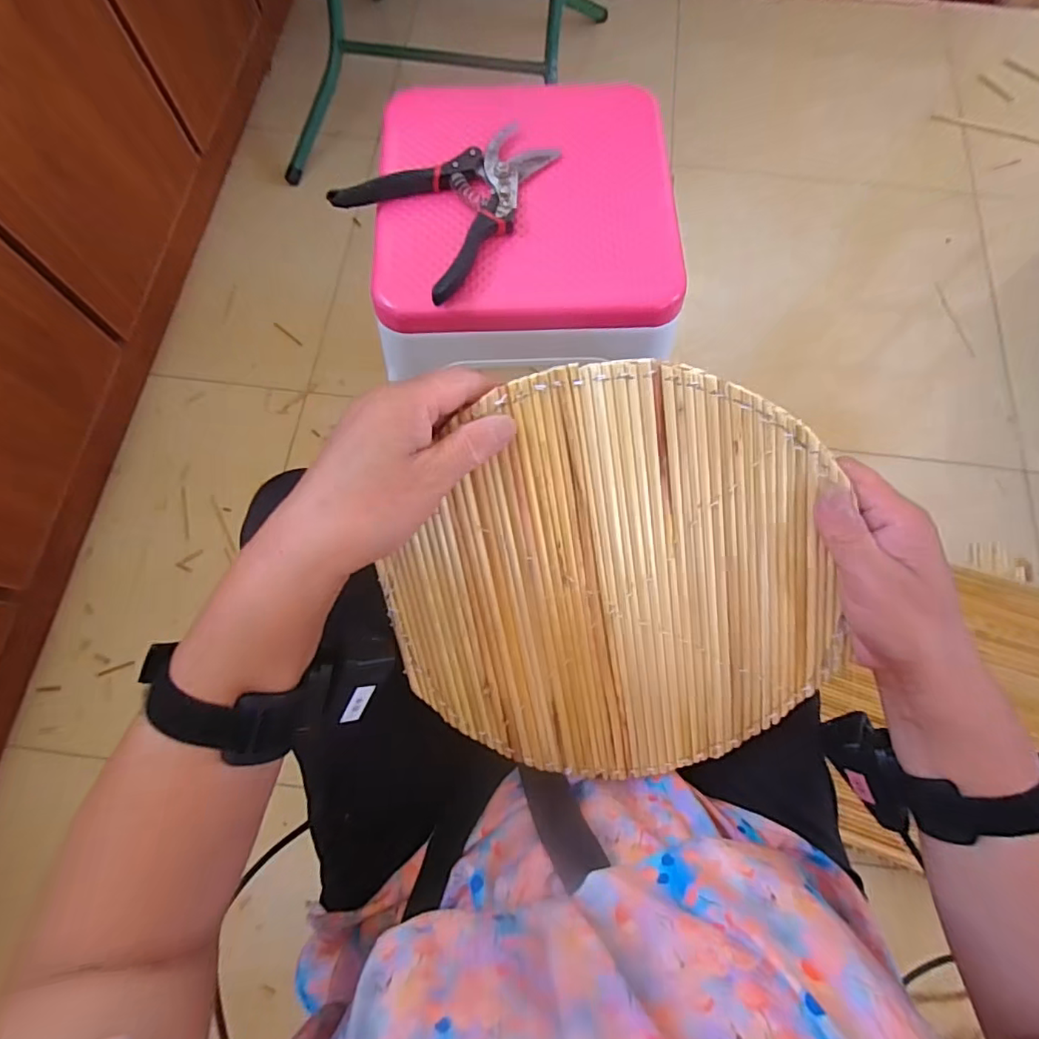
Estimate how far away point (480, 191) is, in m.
0.45
